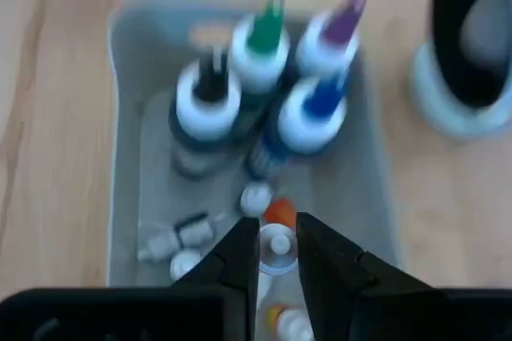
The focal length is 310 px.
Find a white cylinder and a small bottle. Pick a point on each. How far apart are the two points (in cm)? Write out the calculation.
White cylinder: pixel (324, 58), depth ≈ 14.4 cm
Small bottle: pixel (204, 109), depth ≈ 13.1 cm
Difference in the image plane ≈ 6.0 cm
Depth difference = 14.4 − 13.1 = 1.3 cm
Total distance = √(difference in the image plane² + depth difference²) = √(6.0² + 1.3²) = 6.1 cm
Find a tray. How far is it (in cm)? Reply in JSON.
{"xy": [337, 188], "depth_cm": 20.4}
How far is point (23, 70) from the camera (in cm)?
21.7
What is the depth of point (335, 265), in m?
0.07
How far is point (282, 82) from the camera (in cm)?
15.9
